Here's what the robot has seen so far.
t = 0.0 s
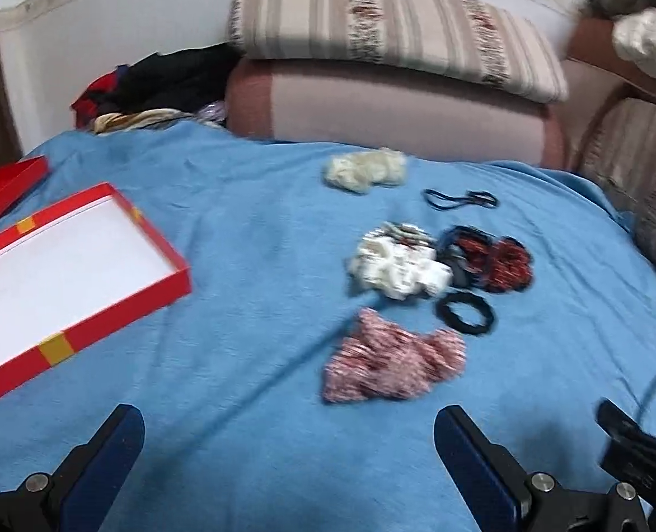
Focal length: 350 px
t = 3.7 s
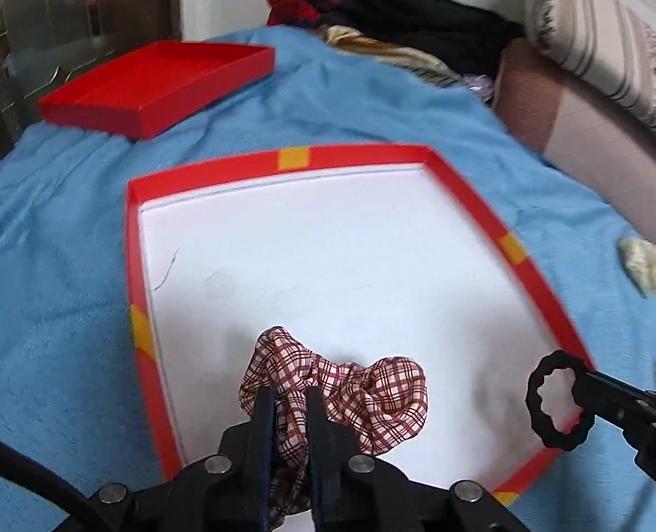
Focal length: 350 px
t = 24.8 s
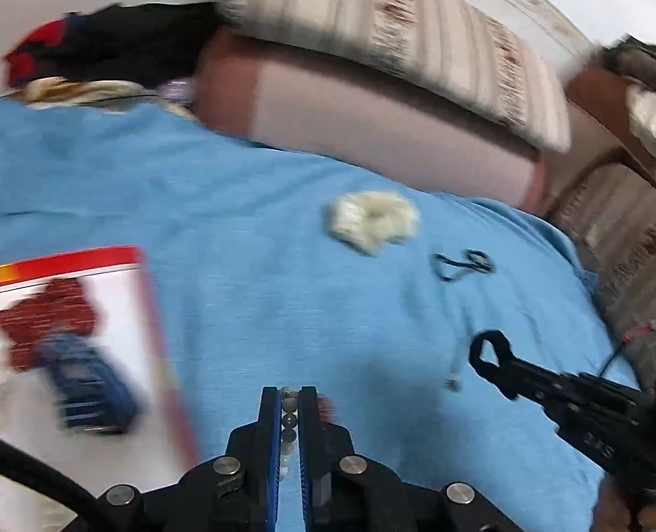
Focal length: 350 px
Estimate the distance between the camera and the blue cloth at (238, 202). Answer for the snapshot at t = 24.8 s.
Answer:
394 millimeters.
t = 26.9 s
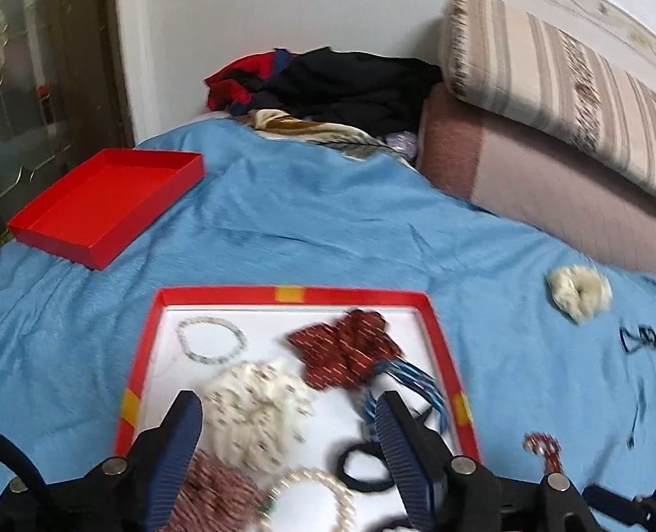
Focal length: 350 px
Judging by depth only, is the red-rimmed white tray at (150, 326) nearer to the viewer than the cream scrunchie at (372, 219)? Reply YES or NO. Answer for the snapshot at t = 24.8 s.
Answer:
YES.
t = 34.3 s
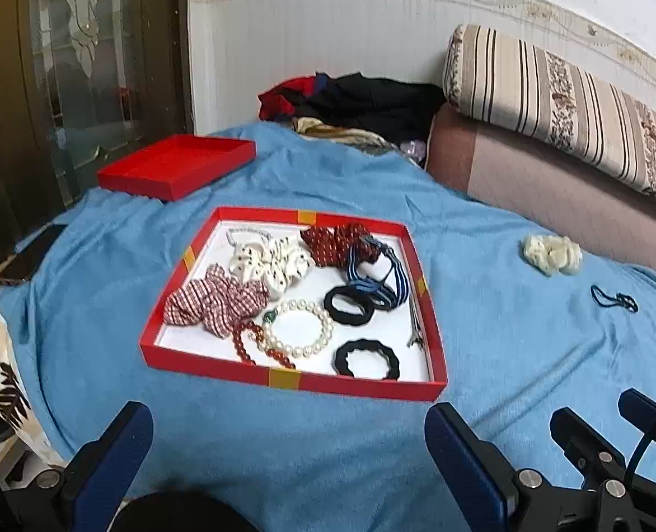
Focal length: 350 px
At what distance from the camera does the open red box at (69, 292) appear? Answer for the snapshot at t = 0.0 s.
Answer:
263 millimeters.
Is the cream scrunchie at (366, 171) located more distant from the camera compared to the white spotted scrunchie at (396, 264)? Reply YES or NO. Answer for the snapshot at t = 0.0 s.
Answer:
YES.
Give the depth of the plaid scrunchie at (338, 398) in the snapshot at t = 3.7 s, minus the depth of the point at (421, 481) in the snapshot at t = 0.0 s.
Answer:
-51 millimeters.
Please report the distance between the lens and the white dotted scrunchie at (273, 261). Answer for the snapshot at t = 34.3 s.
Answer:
348 millimeters.
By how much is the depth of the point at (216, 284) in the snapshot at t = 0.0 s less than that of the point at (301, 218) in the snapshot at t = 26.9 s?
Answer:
145 millimeters.
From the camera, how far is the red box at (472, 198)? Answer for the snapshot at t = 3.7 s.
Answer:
274 millimeters.
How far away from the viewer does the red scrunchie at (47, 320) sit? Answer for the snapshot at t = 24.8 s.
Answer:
184 millimeters.
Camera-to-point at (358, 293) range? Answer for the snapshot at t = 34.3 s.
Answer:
348 millimeters.
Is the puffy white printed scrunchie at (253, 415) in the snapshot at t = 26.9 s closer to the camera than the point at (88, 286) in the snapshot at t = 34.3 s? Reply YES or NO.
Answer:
YES.
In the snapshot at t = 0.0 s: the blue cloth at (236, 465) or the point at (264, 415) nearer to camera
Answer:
The blue cloth at (236, 465).
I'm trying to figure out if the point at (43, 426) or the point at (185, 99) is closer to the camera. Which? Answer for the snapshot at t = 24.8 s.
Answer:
The point at (43, 426).
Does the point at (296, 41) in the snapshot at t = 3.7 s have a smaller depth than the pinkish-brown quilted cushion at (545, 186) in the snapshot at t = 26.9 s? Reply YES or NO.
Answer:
YES.
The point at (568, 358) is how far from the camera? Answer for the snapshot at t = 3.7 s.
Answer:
153 millimeters.
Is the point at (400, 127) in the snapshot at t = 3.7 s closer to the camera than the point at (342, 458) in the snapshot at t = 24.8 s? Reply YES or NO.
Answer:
NO.
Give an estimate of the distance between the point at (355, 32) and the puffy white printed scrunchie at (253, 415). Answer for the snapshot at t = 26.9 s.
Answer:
833 millimeters.
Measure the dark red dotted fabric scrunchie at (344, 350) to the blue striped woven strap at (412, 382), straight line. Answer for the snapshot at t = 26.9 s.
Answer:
66 millimeters.
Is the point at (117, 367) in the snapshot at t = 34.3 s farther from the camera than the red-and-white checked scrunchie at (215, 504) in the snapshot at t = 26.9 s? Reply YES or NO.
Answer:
YES.
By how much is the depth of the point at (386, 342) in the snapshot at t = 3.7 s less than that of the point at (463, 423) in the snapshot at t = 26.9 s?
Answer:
54 millimeters.
